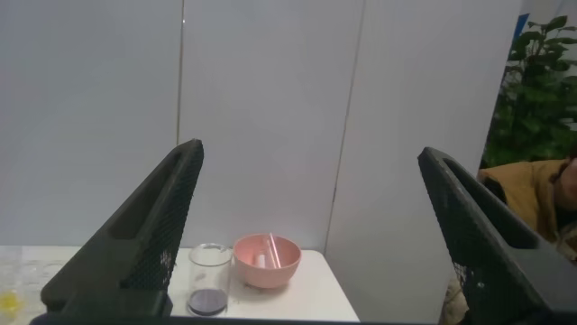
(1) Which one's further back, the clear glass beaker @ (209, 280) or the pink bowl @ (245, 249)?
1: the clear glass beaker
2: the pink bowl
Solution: 2
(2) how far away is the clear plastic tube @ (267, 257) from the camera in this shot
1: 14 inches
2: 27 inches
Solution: 2
